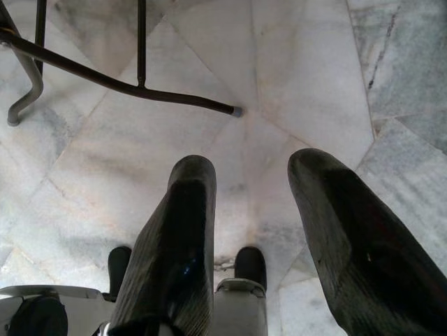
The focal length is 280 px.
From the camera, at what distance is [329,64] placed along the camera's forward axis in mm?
694

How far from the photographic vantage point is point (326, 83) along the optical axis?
0.688m

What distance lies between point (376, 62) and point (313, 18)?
0.630 ft

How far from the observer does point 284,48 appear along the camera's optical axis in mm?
711

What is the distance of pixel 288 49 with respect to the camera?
2.328 ft

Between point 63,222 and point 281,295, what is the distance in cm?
56.5

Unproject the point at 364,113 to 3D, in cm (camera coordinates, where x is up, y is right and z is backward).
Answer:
(12.7, 33.7, -67.1)

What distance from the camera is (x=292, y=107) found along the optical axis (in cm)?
68.7

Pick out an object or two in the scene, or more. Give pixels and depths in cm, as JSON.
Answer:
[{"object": "tiled floor", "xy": [292, 77], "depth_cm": 69.8}]

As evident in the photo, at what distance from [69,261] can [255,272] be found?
464 millimetres

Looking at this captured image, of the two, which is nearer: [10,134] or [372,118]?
[372,118]

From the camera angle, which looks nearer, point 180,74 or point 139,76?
point 139,76

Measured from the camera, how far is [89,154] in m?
0.732

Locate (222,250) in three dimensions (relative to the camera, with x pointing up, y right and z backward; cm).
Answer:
(-19.7, -0.3, -66.4)

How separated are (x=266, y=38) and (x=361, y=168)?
0.399 meters

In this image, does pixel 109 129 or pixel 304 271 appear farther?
pixel 109 129

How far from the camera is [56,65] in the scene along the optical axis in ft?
1.544

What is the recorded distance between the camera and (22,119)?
0.776m
